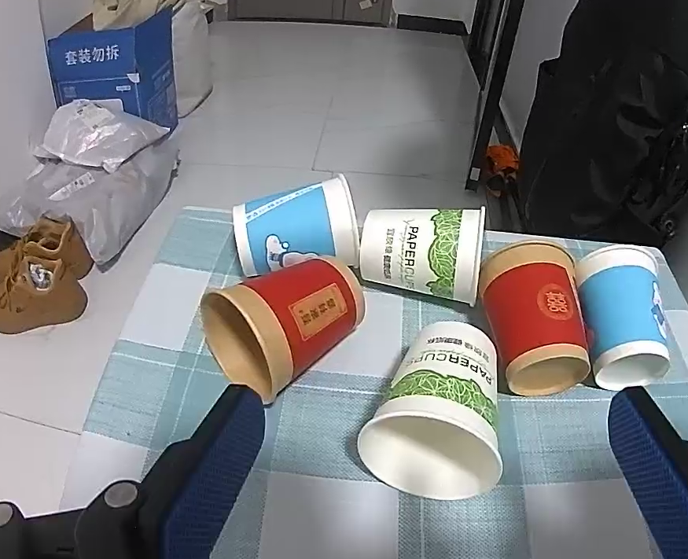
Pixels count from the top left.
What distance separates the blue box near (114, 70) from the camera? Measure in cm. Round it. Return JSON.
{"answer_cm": 102}

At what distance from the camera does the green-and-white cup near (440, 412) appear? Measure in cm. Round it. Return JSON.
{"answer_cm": 20}

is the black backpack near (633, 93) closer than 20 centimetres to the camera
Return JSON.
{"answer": false}

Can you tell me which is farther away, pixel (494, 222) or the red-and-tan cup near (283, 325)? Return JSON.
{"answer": "pixel (494, 222)"}

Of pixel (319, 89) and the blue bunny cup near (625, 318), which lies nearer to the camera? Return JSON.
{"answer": "blue bunny cup near (625, 318)"}

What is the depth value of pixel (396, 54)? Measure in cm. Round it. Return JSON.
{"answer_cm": 188}

